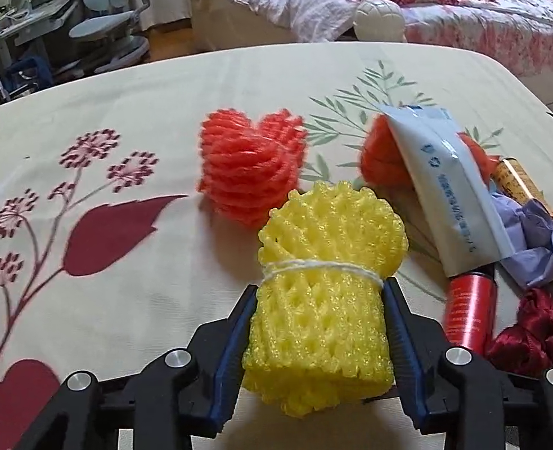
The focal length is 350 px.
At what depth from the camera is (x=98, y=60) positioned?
1.947 metres

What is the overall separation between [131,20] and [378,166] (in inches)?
92.63

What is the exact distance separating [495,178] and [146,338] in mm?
211

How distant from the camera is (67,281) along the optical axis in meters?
0.168

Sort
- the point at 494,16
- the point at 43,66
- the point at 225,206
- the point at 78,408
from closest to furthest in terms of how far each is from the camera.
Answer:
the point at 78,408 → the point at 225,206 → the point at 494,16 → the point at 43,66

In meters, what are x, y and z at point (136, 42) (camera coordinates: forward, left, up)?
(2.013, 1.008, 1.229)

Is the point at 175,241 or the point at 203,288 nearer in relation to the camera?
the point at 203,288

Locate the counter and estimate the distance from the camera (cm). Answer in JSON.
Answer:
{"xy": [35, 166], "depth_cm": 24.5}

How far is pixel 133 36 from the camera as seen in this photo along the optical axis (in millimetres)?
2104

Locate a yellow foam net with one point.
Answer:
(320,278)

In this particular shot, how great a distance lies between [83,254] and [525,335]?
223 millimetres

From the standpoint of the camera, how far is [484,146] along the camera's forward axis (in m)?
0.219

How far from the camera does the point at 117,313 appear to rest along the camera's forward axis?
0.154 metres

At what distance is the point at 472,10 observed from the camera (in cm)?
60.3

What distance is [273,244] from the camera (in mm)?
110

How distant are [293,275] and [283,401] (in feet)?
0.127

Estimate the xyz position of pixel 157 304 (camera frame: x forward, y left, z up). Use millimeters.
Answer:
(157, 58, -38)

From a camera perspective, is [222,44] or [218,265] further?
[222,44]

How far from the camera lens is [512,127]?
23.7 cm
